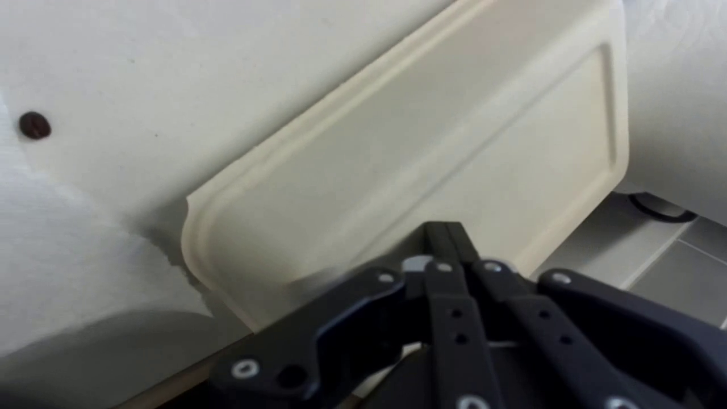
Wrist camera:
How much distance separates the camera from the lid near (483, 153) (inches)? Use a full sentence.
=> From the lens, the lid near (483, 153) is about 6.6 in away.
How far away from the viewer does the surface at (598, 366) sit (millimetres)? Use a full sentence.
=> From where the picture was taken, the surface at (598, 366) is about 77 mm away.
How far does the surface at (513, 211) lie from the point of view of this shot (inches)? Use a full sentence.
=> The surface at (513, 211) lies at roughly 7.5 in from the camera.
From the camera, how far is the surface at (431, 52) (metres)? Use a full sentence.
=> Along the camera's viewing axis, the surface at (431, 52) is 0.178 m out.
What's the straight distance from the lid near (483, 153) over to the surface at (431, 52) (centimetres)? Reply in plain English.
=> Straight-line distance, the lid near (483, 153) to the surface at (431, 52): 5.0 cm.
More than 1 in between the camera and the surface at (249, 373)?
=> Yes
